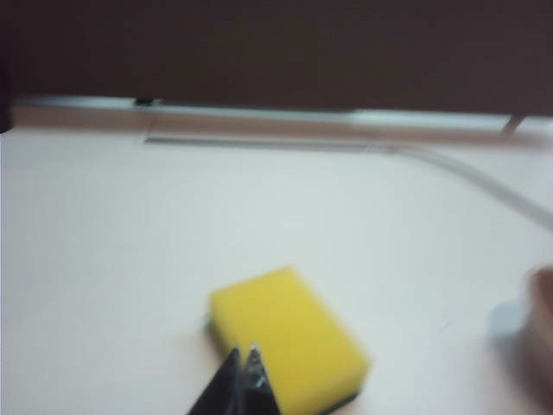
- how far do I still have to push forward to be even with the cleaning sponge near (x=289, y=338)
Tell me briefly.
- Roughly 0.118 m ahead of the tips.
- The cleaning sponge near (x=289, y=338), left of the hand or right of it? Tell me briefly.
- Hmm, right.
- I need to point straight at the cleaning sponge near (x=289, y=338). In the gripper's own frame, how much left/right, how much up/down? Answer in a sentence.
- It's 0.012 m right and 0.118 m down in the gripper's frame.
